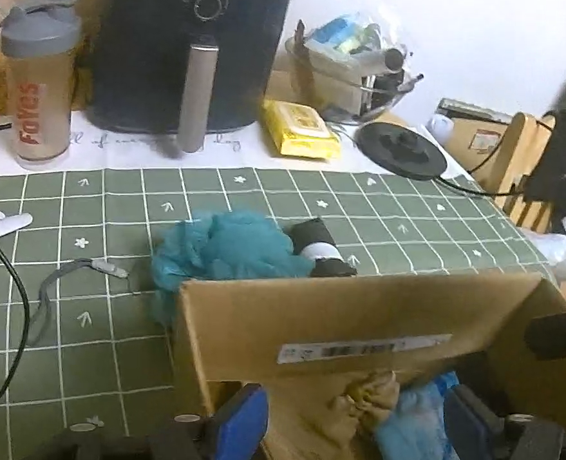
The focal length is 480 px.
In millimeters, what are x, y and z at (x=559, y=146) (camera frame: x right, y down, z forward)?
(478, -160, 736)

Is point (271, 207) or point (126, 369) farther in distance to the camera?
point (271, 207)

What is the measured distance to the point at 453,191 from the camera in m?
0.72

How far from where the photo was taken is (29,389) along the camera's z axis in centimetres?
32.7

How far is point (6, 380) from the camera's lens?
32.5 centimetres

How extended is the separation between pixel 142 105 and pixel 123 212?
0.526 ft

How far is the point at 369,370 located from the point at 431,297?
2.81 inches

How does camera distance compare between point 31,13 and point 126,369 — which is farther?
point 31,13

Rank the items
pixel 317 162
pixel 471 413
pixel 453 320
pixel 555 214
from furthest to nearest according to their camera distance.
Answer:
1. pixel 555 214
2. pixel 317 162
3. pixel 453 320
4. pixel 471 413

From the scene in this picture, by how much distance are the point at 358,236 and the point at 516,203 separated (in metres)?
0.43

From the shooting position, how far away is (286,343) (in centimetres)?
27.3

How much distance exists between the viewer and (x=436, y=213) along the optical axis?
25.83 inches

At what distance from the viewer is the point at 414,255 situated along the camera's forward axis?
56.3cm

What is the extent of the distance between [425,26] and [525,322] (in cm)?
87.5

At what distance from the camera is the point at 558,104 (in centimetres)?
123.3

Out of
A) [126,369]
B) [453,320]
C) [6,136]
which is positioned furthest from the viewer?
[6,136]

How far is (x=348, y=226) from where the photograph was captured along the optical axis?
0.58 meters

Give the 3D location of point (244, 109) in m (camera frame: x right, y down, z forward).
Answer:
(-0.057, -0.168, 0.657)

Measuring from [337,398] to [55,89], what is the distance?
1.399 feet

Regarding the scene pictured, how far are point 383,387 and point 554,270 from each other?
0.53 metres

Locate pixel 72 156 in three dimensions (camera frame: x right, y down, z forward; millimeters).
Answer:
(-266, -97, 557)

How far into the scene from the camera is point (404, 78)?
0.74 metres

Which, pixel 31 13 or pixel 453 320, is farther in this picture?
pixel 31 13
